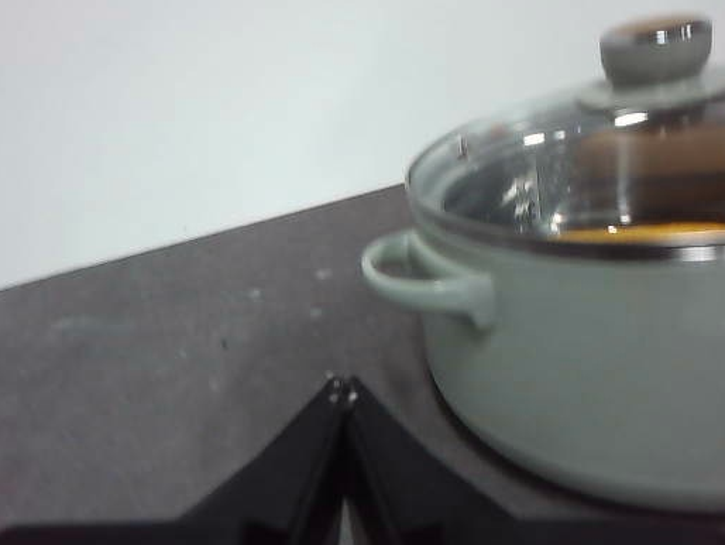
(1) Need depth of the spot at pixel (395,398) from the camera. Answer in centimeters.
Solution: 41.1 cm
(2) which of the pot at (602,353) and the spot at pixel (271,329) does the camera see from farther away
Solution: the spot at pixel (271,329)
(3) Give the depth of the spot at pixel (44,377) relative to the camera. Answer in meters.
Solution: 0.537 m
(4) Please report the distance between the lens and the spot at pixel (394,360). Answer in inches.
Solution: 17.8 in
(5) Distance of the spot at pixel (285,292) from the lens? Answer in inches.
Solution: 23.1 in
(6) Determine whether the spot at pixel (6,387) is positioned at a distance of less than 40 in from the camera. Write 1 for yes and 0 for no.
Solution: 1
